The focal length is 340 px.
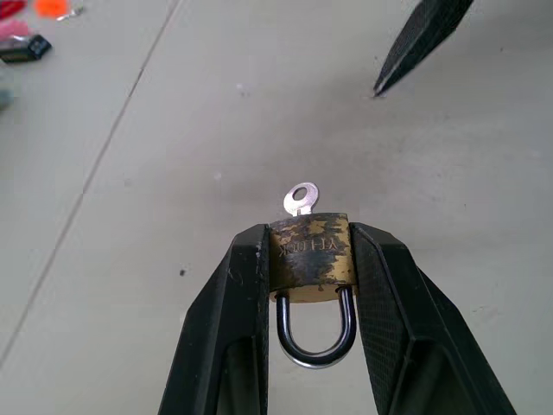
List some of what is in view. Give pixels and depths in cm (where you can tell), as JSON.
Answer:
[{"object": "brass padlock", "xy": [308, 258], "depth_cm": 8.9}, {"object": "key", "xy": [300, 199], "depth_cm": 11.0}, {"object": "silver shackle", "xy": [316, 332]}]

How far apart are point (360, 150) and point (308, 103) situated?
56 millimetres

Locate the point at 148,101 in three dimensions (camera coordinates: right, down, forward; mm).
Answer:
(-100, -84, 264)

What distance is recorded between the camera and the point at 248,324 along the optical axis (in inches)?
2.41

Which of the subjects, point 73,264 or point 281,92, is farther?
point 281,92

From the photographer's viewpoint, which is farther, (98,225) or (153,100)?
(153,100)

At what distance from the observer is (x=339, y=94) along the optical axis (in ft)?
0.75

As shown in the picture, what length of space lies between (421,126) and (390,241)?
14.8 cm

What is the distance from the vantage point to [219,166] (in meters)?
0.21

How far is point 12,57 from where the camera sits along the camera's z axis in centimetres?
33.1

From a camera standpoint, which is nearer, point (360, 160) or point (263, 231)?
point (263, 231)

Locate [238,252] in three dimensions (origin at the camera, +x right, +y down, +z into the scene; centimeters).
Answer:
(-0.9, 1.0, 7.9)

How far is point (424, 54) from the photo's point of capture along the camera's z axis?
0.12 metres

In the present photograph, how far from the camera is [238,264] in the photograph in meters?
0.07

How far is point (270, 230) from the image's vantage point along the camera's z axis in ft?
0.32

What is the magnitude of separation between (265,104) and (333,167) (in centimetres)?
7.6

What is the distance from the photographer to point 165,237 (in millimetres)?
192

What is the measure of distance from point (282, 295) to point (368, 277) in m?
0.02
